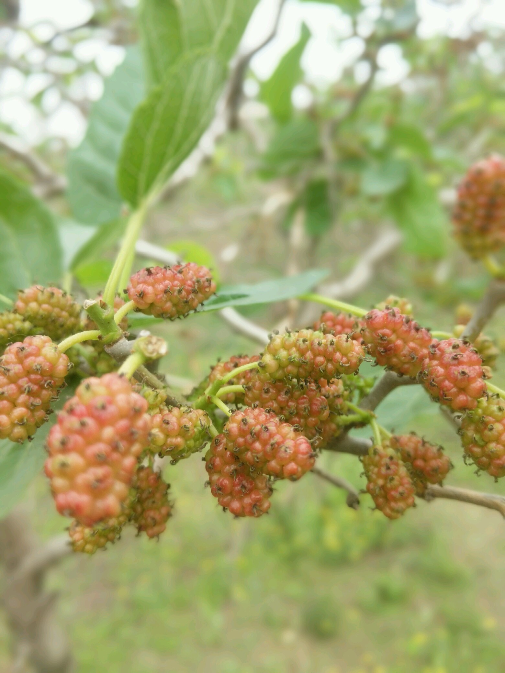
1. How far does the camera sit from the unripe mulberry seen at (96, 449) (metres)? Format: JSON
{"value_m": 0.096}
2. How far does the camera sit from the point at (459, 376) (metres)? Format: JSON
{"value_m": 0.118}
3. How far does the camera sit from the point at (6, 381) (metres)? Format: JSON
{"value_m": 0.115}
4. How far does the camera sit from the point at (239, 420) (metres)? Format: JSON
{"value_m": 0.116}
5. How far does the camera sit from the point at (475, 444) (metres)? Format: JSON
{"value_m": 0.123}
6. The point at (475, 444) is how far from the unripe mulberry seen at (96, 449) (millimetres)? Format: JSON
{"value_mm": 66}
